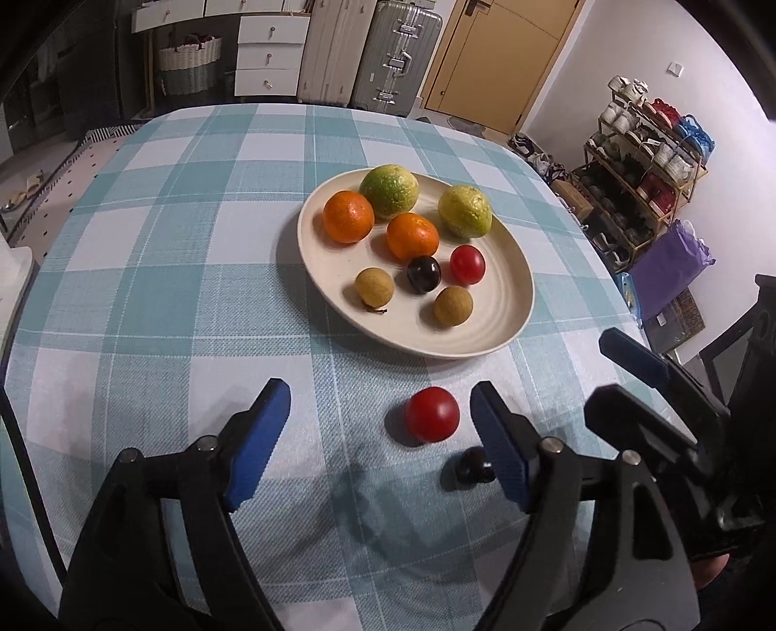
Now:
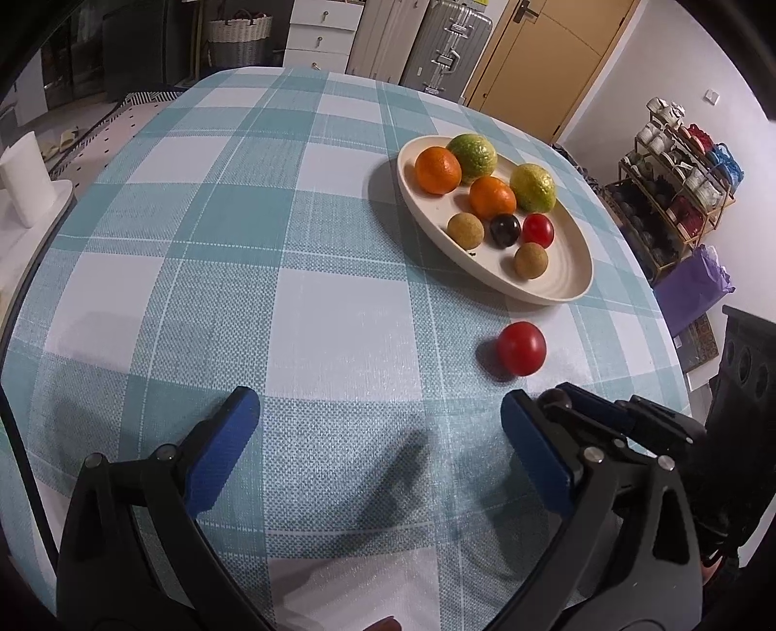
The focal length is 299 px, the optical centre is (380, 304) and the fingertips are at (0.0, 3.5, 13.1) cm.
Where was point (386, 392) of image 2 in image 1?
[289, 468]
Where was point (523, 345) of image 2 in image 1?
[429, 414]
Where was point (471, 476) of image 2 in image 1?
[386, 537]
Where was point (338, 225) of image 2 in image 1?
[243, 300]
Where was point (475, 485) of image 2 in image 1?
[389, 545]
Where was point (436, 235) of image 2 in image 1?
[334, 302]
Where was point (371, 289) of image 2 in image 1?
[274, 368]
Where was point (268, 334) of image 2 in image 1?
[187, 423]
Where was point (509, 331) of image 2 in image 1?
[413, 400]
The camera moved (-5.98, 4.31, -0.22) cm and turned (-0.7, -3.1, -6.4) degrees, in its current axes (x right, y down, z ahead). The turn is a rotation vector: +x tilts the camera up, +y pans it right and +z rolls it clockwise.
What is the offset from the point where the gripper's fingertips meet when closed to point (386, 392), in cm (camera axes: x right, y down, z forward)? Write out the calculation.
In image 1: (289, 468)
Lens distortion: too large to triangulate
Estimated depth ≈ 16.2 cm
Right of the camera = (x - centre x) * depth / focal length = (386 - 380) * 16.2 / 299 = 0.3 cm
Down from the camera = (y - centre y) * depth / focal length = (392 - 304) * 16.2 / 299 = 4.8 cm
From the fingertips = (right, down, depth) - fingertips = (0.3, 4.8, 16.2) - (0.0, 3.5, 13.1) = (0.3, 1.3, 3.1) cm
If I closed now, would that point be between the fingertips? no
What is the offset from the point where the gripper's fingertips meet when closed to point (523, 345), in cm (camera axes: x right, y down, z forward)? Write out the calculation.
In image 1: (429, 414)
Lens distortion: too large to triangulate
Estimated depth ≈ 17.1 cm
Right of the camera ≈ 8.9 cm
Down from the camera ≈ 2.5 cm
From the fingertips = (right, down, depth) - fingertips = (8.9, 2.5, 17.1) - (0.0, 3.5, 13.1) = (8.9, -1.0, 4.0) cm
If I closed now, would that point be between the fingertips? no
